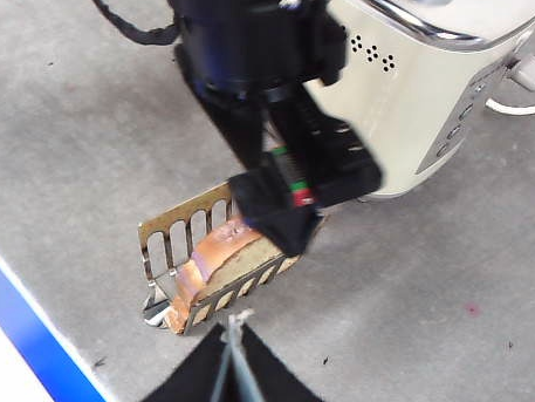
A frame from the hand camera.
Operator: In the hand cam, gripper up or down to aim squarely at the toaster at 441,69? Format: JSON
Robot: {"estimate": "up"}
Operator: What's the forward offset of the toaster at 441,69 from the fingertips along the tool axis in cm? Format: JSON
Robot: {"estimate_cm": 24.0}
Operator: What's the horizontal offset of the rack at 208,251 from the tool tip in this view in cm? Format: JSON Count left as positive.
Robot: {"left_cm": 1.6}
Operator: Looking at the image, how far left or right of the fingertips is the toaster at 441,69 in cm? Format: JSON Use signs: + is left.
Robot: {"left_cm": -13.0}
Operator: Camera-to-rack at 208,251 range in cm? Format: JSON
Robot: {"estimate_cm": 28.6}
